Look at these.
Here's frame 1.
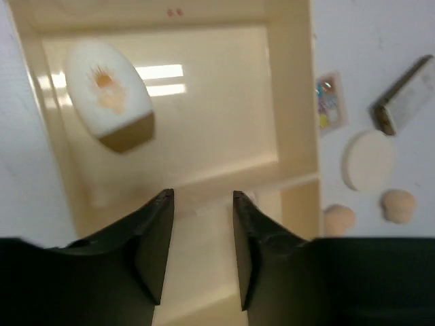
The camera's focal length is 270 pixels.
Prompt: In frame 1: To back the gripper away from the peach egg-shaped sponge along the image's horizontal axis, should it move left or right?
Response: left

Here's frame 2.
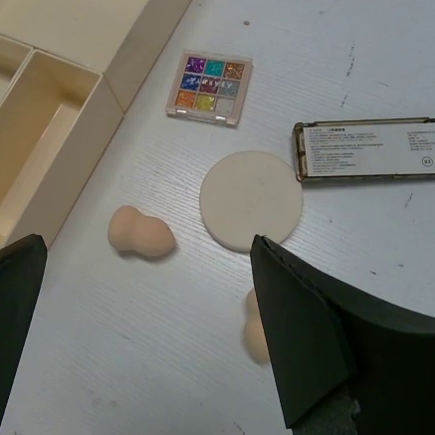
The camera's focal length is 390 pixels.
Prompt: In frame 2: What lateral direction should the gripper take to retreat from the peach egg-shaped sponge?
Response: right

